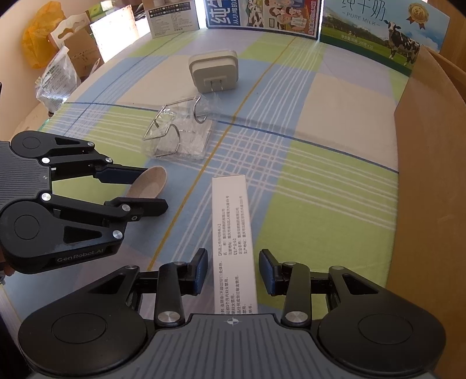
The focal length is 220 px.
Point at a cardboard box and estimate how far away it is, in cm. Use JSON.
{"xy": [235, 294], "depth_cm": 10.2}
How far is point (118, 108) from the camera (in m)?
0.282
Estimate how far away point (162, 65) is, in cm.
33.3
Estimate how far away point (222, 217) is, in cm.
12.3
